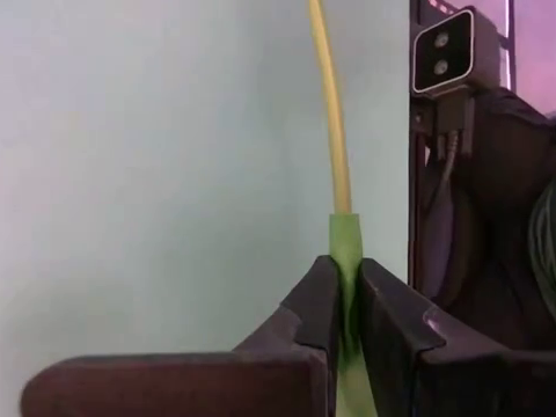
### For point column 383, row 214 and point column 520, row 203, which is farther from the camera?
point column 520, row 203

### How far away from the viewer does point column 138, row 189 sit, in inches? Roughly is fine.
6

### I need to know which is nearer the camera, point column 38, row 246 or point column 375, row 366.
point column 375, row 366

### Point column 383, row 214 from point column 456, row 228, distance, in inches? Roughly is fine.
21

### Report the depth value at point column 553, row 183. [inches] Roughly is fine.
24

